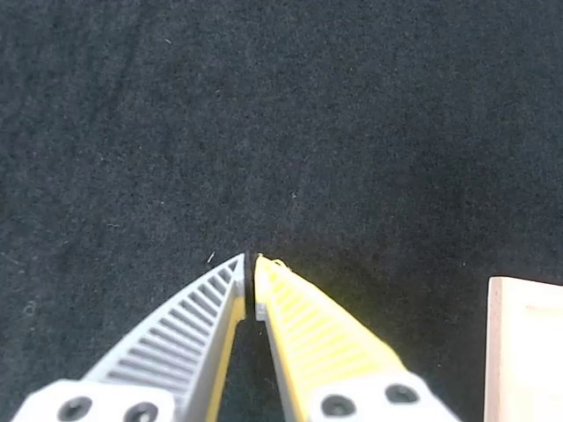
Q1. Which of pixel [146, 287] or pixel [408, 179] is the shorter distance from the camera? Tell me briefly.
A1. Pixel [146, 287] is nearer the lens.

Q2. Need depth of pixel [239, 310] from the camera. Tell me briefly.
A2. 12.1 cm from the camera.

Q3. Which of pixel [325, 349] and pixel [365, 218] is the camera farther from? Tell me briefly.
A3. Pixel [365, 218] is the more distant one.

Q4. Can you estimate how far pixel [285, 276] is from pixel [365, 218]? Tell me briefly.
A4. Looks like 5.8 cm.

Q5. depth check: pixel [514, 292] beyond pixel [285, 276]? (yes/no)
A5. yes

